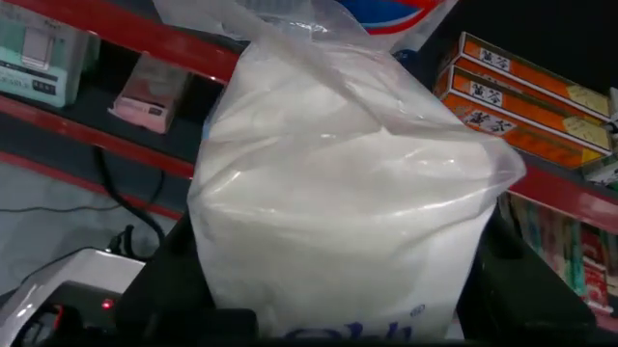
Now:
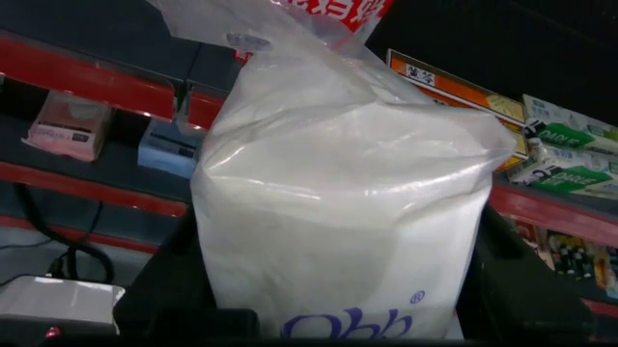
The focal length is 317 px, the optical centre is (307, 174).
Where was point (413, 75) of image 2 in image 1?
[487, 59]
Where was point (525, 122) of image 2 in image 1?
[611, 117]
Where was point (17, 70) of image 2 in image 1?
[123, 36]
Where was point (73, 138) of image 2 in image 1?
[149, 111]
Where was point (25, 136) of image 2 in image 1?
[111, 106]
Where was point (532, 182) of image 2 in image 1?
[611, 183]
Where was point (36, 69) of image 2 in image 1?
[137, 36]
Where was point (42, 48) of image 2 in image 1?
[146, 16]
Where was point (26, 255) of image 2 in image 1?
[97, 217]
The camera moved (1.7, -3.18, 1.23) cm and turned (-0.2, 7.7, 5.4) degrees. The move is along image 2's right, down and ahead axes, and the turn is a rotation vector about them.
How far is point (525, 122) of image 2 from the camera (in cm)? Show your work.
In image 1: (611, 117)
Lens distortion: small
Corrected for the turn = (611, 117) rotated by (0.2, -7.7, -5.4) degrees = (533, 98)
Disparity in y = 98 - 122 = -24 px
Pixels from centre = 98 - 174 = -76 px
Depth = (focal length * move down - pixels from centre * move ahead) / disparity = (317 * (-3.18) - (-76) * 1.23) / (-24) = (-1008.06 - (-93.48)) / (-24) = -914.58 / (-24) = 38.1 cm
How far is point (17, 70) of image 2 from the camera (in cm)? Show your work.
In image 1: (123, 36)
Lens distortion: small
Corrected for the turn = (123, 36) rotated by (0.2, -7.7, -5.4) degrees = (46, 43)
Disparity in x = 46 - 17 = 29 px
Pixels from centre = 46 - 307 = -261 px
Depth = (focal length * move right - pixels from centre * move ahead) / disparity = (317 * 1.7 - (-261) * 1.23) / 29 = (538.9 - (-321.03)) / 29 = 859.93 / 29 = 29.7 cm
